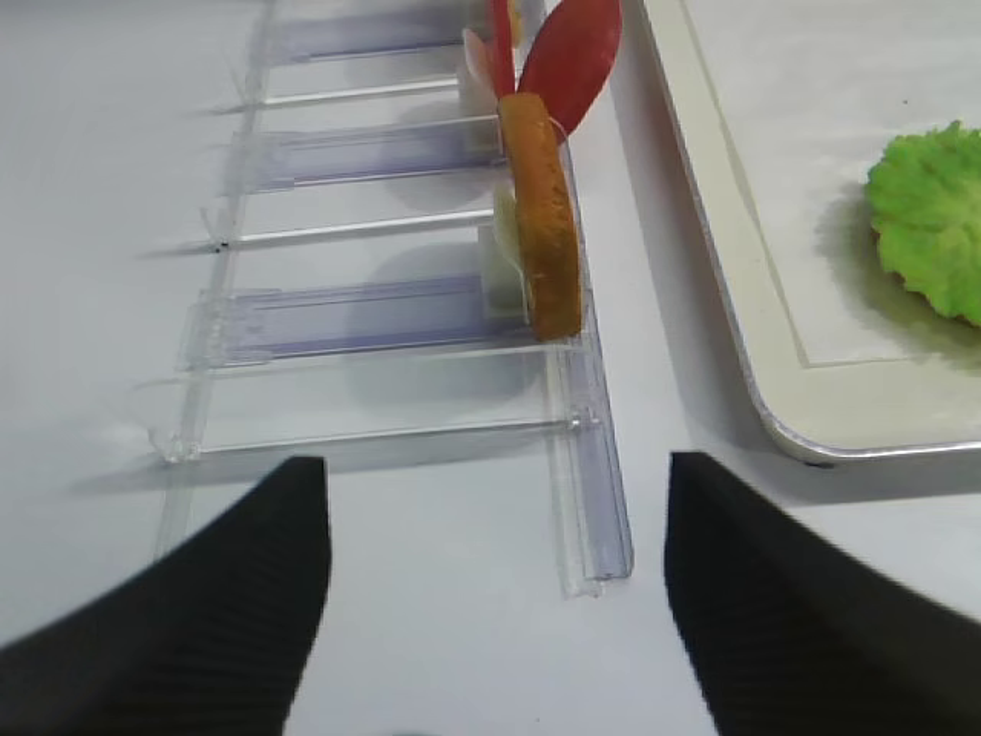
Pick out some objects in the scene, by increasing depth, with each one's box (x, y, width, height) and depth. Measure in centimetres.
- orange sponge: [500, 94, 82, 246]; 26.1 cm
- white tray: [645, 0, 336, 463]; 30.2 cm
- green lettuce: [866, 121, 115, 204]; 33.8 cm
- red spoon: [487, 0, 28, 98]; 35.4 cm
- red spoon: [518, 0, 104, 136]; 35.9 cm

